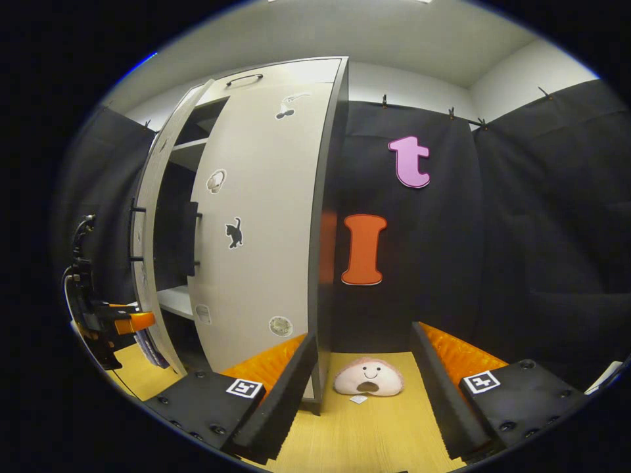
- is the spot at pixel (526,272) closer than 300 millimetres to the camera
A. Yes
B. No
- B
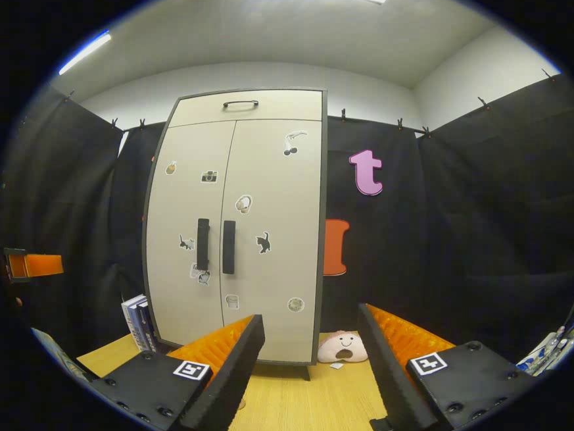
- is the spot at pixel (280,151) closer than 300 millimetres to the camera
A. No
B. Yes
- A
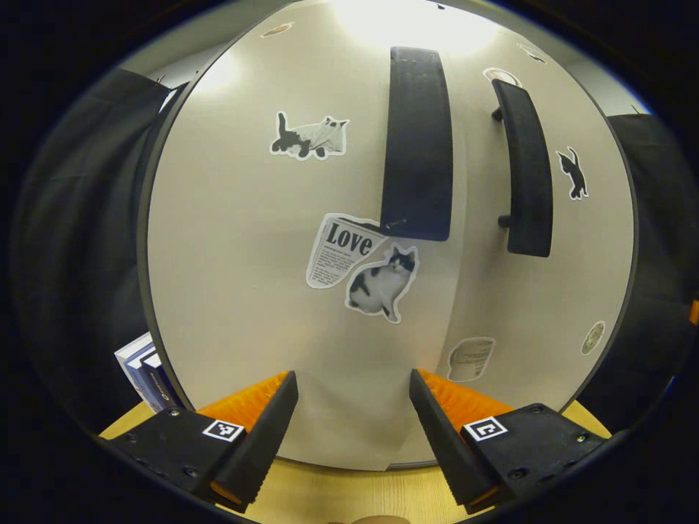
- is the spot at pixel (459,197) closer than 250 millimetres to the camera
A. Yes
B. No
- A
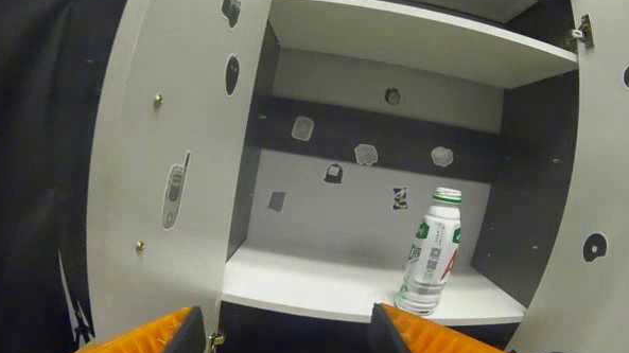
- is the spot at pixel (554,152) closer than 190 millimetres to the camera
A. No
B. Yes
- A
